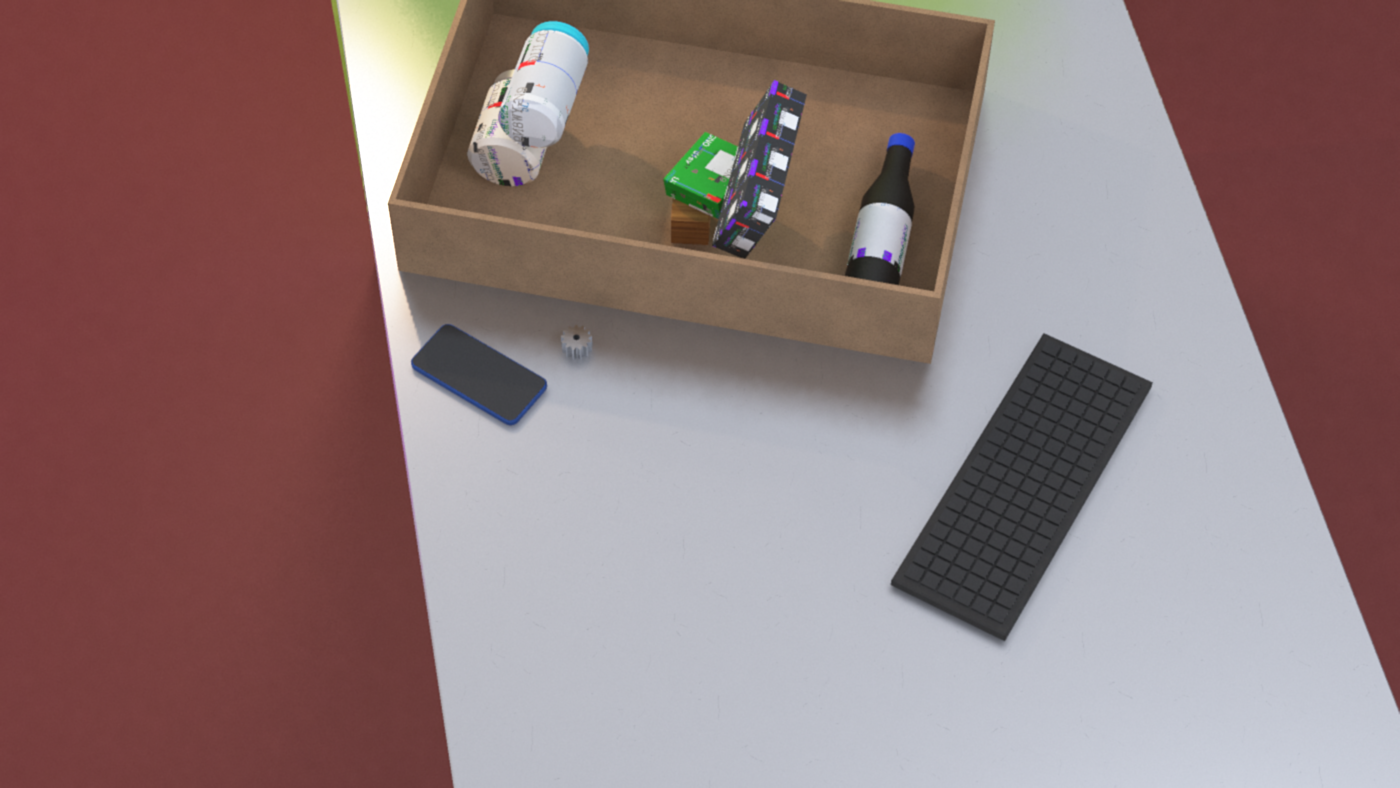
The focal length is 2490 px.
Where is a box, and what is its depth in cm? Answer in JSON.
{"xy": [759, 170], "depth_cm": 263.2}
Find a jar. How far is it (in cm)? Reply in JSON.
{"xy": [544, 85], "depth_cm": 272.0}
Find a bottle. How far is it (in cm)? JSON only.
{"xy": [885, 218], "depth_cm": 273.3}
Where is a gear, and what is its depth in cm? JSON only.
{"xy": [576, 342], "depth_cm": 269.2}
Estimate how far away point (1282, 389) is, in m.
3.660
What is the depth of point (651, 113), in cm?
289.5
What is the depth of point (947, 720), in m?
2.460
